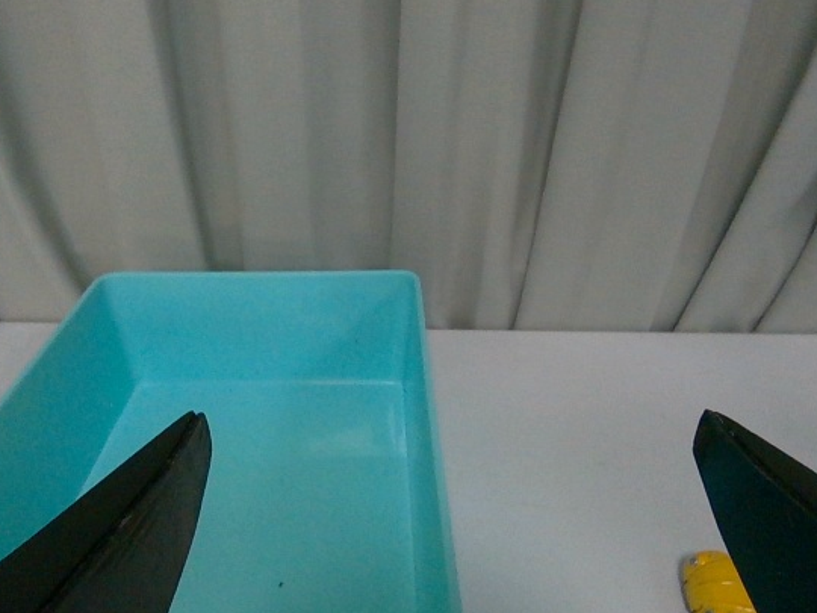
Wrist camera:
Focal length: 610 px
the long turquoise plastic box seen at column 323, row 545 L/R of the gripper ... Left.
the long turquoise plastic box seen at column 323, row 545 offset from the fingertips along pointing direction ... 16.3 cm.
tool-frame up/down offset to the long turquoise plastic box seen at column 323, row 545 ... Down: 24.9 cm.
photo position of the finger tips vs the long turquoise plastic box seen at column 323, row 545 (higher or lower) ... Higher.
